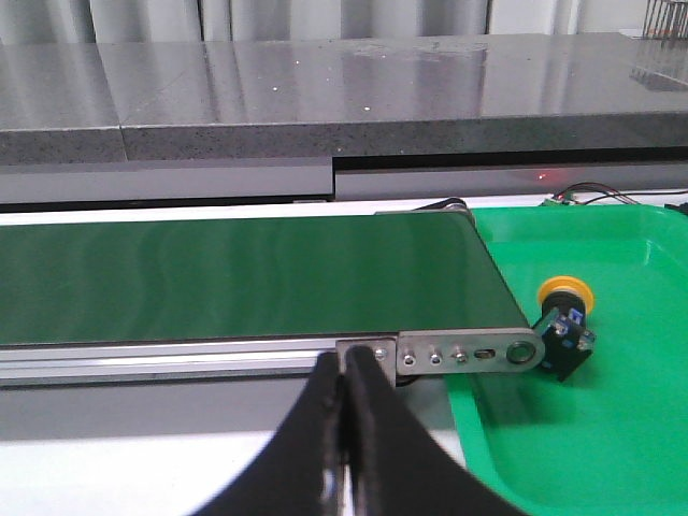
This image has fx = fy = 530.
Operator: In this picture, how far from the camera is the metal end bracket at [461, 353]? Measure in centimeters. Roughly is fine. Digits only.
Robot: 29
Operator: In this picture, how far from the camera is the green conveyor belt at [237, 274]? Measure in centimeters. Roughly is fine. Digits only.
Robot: 35
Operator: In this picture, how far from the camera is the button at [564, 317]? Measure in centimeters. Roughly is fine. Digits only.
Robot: 34
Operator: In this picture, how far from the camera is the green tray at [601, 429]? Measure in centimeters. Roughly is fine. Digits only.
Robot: 31
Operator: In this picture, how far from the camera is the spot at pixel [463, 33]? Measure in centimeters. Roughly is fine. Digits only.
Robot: 111
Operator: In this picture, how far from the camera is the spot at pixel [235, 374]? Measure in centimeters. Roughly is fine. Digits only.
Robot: 31
